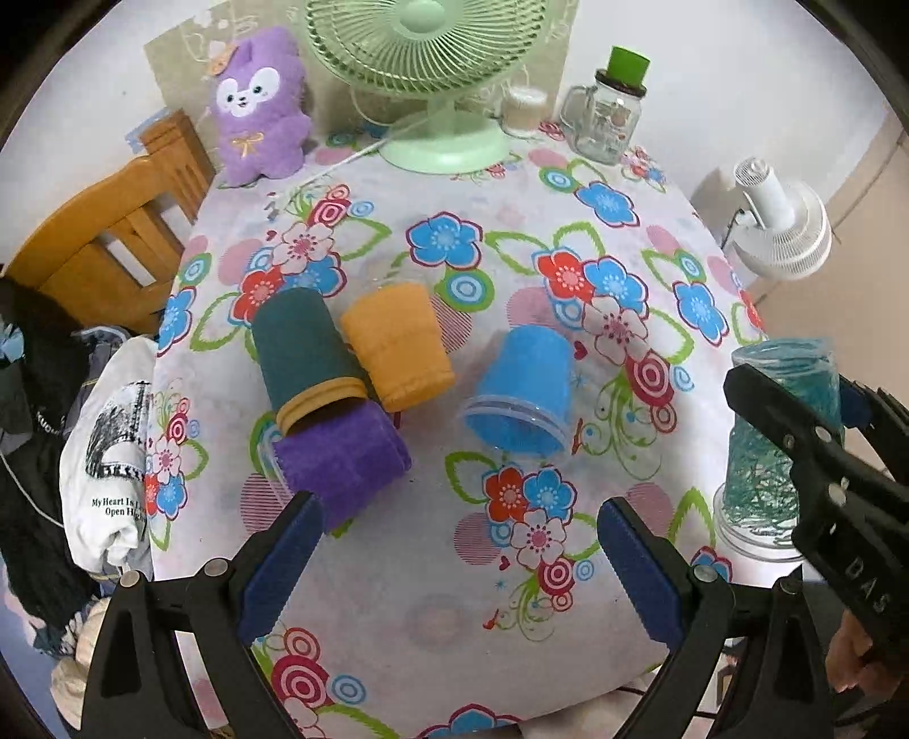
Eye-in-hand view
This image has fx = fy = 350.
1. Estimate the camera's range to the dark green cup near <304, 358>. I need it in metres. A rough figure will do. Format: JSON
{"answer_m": 0.21}
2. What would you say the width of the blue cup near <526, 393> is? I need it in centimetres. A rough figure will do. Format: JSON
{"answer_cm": 6}
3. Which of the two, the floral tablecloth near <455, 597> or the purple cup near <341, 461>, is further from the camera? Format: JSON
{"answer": "floral tablecloth"}
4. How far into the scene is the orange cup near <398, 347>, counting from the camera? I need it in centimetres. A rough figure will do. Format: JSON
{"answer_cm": 22}
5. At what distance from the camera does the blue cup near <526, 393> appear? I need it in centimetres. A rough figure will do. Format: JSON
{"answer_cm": 20}
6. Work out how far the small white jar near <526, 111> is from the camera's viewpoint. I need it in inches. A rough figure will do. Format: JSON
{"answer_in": 14}
